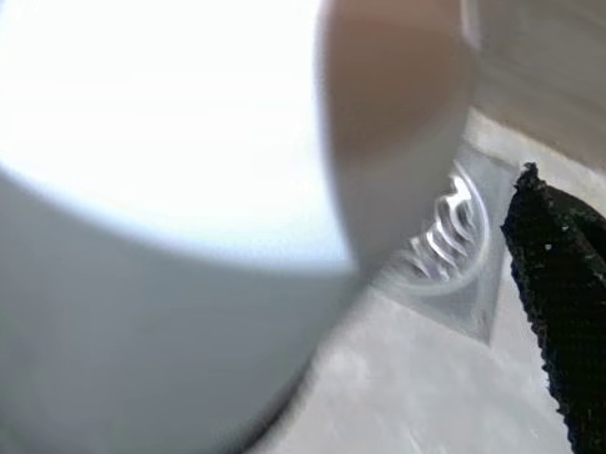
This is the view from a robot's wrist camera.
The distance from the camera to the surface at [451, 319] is 32.1 centimetres.
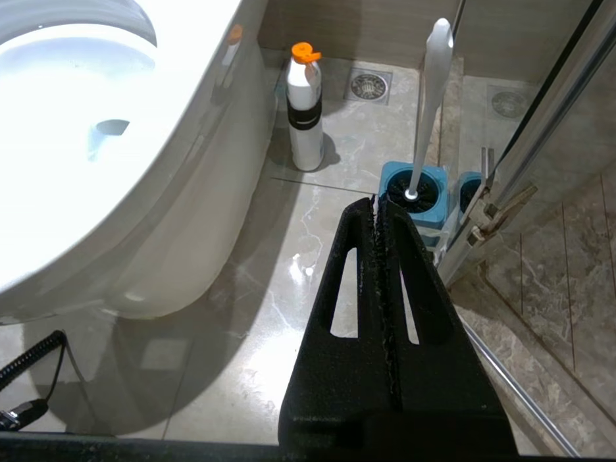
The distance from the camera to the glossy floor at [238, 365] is 70.1 centimetres.
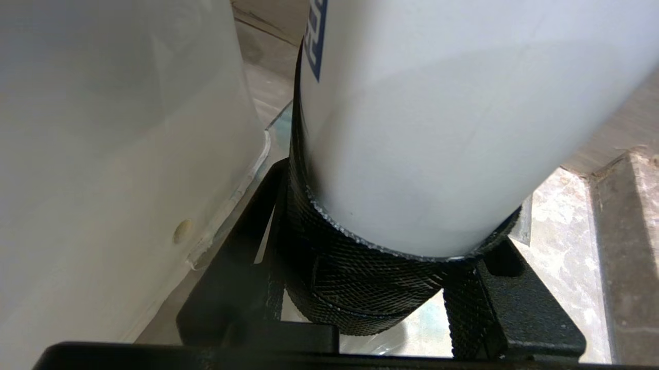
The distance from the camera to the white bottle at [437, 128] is 5.1 centimetres.
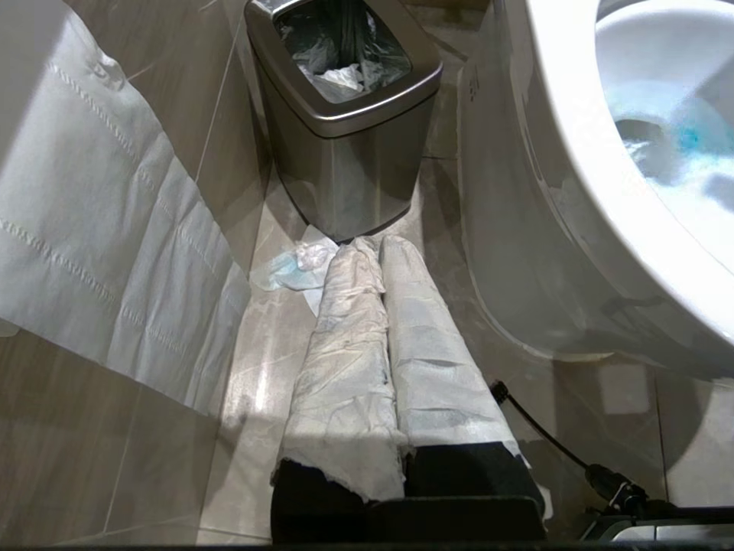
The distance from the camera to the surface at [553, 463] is 69.1 centimetres.
